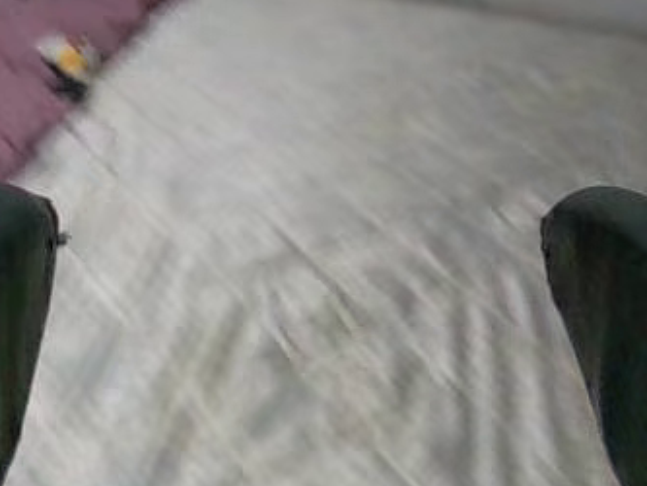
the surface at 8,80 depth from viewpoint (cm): 92
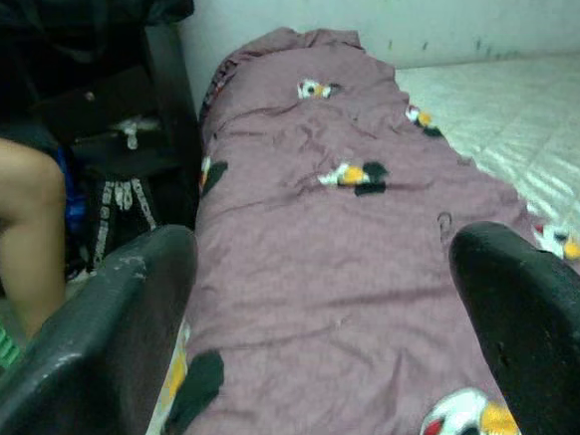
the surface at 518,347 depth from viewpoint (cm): 7
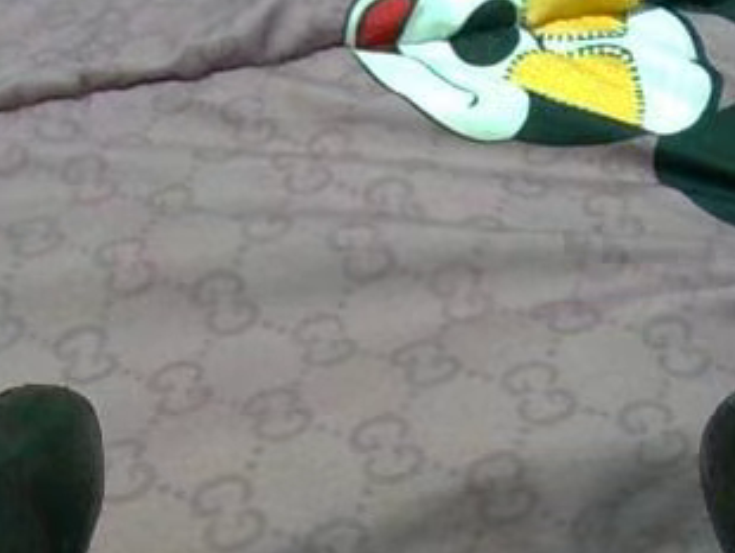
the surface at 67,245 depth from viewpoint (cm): 24
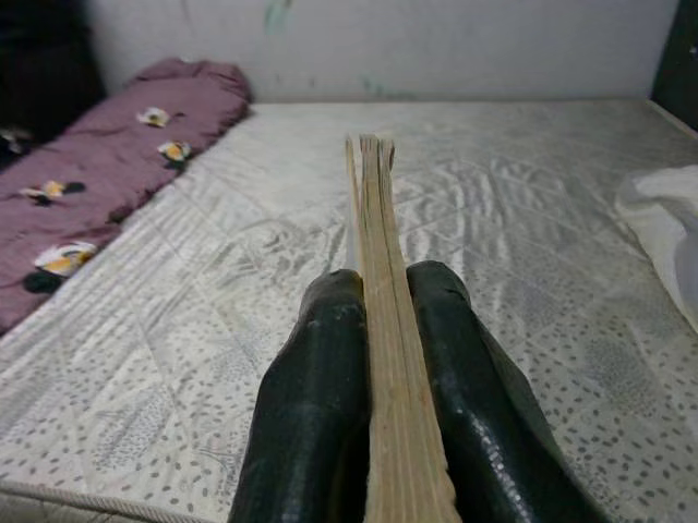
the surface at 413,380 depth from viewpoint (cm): 6
